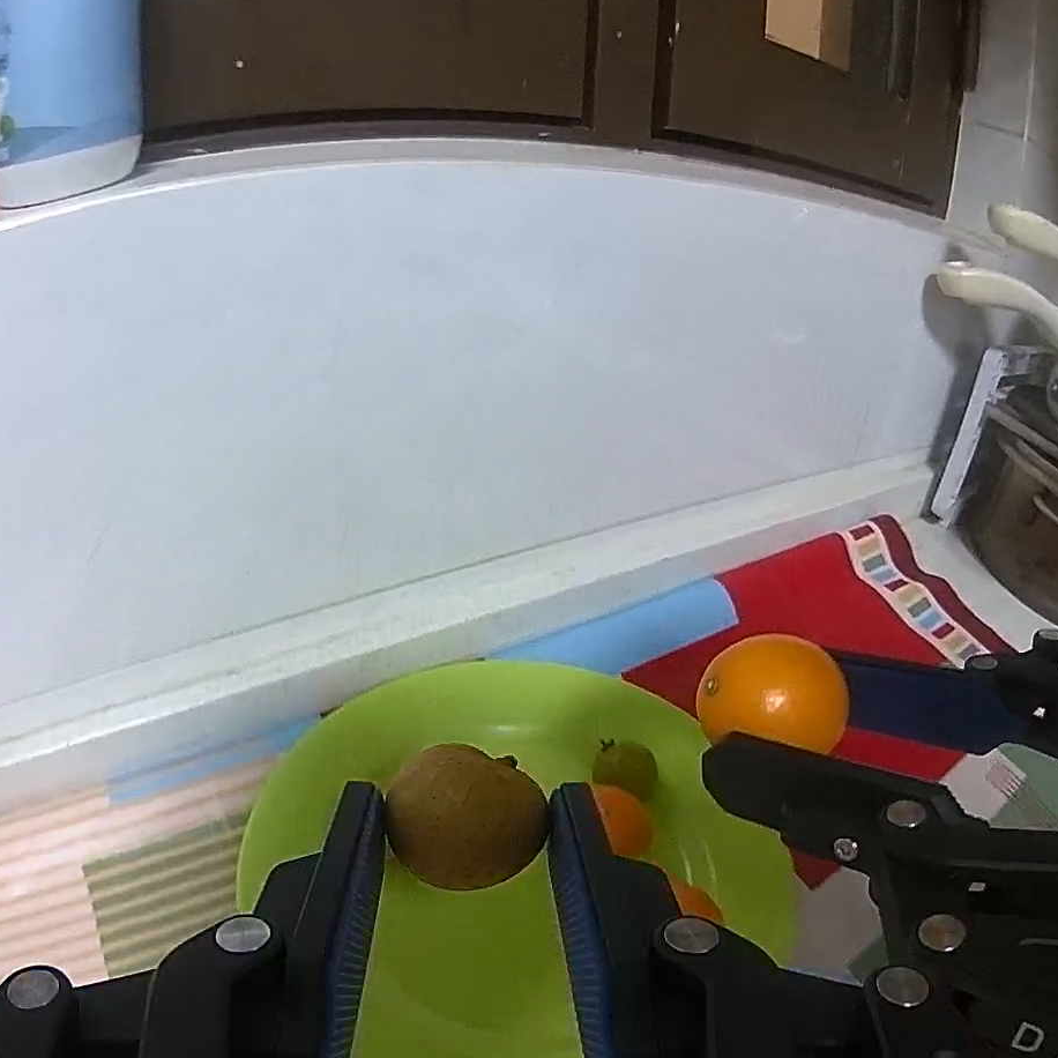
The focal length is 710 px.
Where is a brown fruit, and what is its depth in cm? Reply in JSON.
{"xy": [463, 816], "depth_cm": 11.2}
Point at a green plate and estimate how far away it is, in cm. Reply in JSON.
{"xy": [463, 1044], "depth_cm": 21.3}
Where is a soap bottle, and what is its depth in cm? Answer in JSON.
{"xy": [84, 75], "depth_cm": 14.6}
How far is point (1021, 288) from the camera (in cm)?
32.9
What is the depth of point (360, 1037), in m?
0.207
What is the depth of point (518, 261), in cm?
25.1
